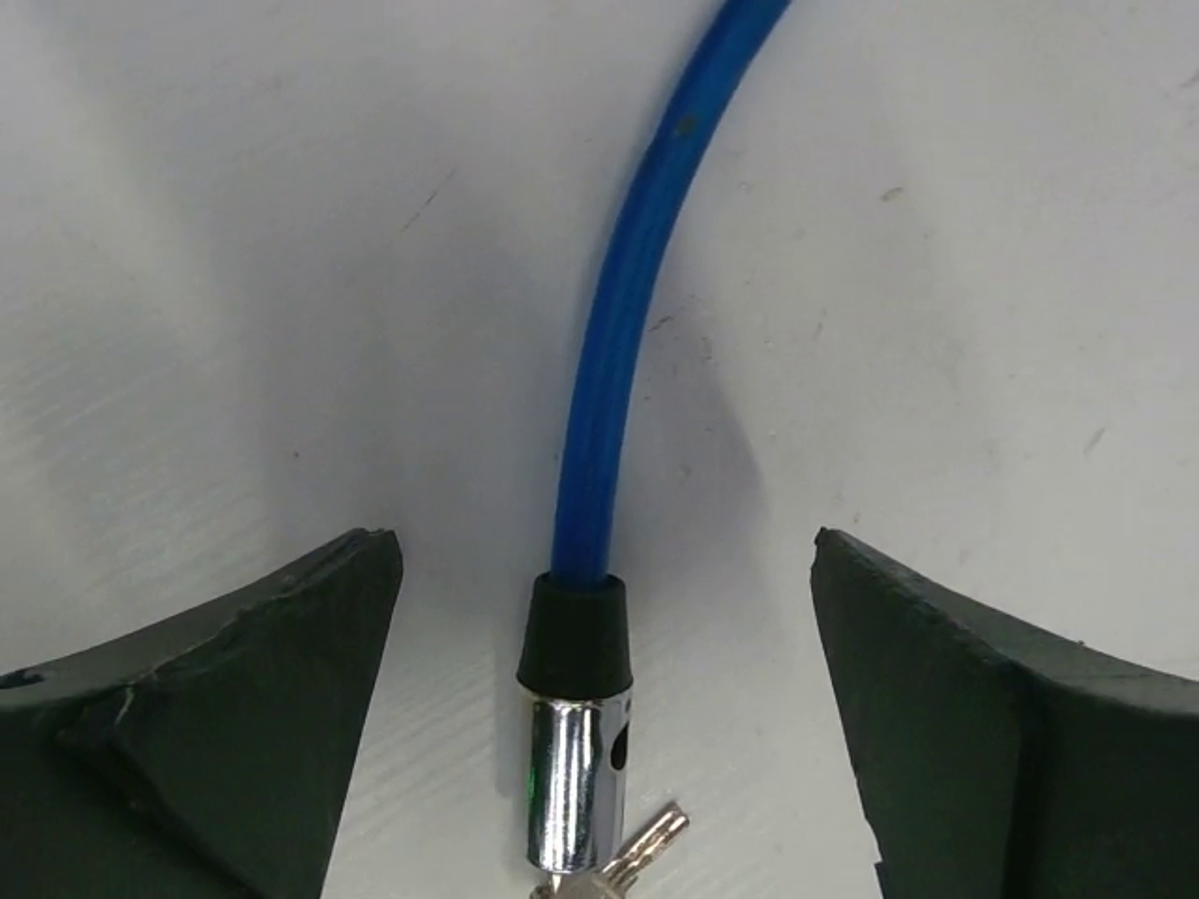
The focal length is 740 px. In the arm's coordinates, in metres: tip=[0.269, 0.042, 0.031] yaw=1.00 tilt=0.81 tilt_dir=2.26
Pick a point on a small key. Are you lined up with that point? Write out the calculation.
Small key: at (671, 825)
Spot straight below the gripper: (592, 539)
Offset right in the image ≈ 0.024 m
Offset up in the image ≈ -0.077 m
Image right, in the arm's axes = (cos(yaw), sin(yaw)) = (cos(1.00), sin(1.00)) = (0.540, 0.841)
Image up, in the arm's axes = (-sin(yaw), cos(yaw)) = (-0.841, 0.540)
Move = offset right · image right + offset up · image up = 0.024 · (0.540, 0.841) + (-0.077) · (-0.841, 0.540) = (0.078, -0.021) m
Goal = tip + move = (0.269, 0.042) + (0.078, -0.021) = (0.347, 0.021) m
Length of the move = √(0.078² + (-0.021)²) = 0.081 m
Lined up (within 0.02 m)? 0.081 ≥ 0.02, so no
